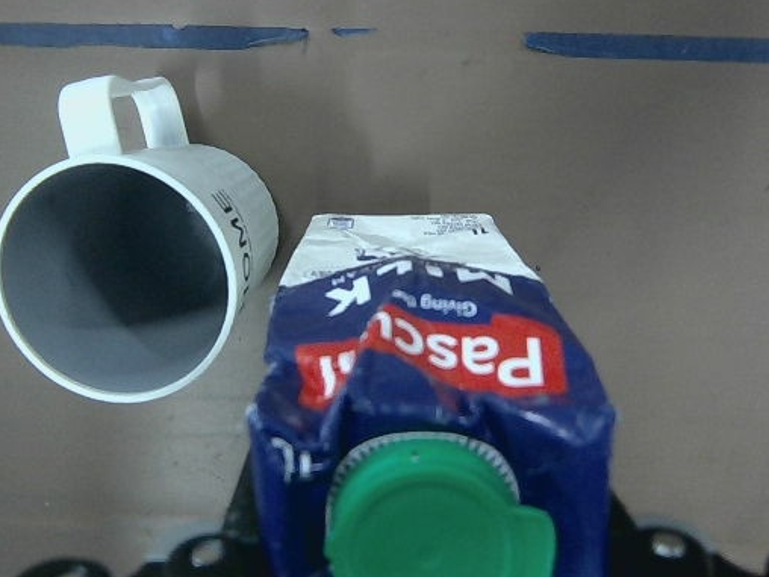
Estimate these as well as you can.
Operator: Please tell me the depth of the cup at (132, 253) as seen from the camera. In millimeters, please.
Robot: 307 millimeters
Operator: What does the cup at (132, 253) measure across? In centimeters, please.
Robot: 7.7 centimeters
